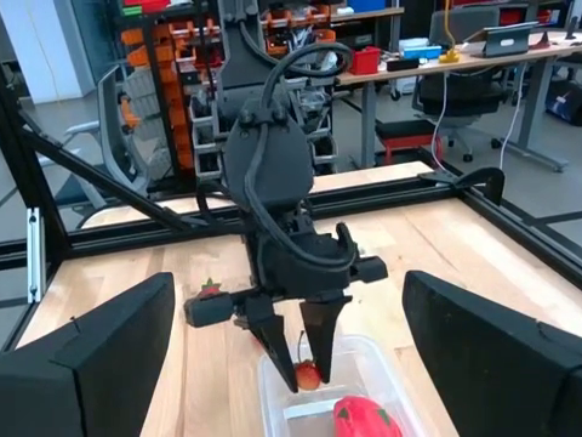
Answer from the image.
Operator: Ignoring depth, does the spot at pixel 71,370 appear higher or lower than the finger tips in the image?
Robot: lower
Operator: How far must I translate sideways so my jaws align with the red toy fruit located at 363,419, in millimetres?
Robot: right 81
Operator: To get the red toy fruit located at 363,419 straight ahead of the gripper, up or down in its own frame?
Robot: down
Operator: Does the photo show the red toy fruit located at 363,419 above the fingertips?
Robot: no
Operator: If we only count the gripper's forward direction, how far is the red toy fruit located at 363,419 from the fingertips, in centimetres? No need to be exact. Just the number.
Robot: 15
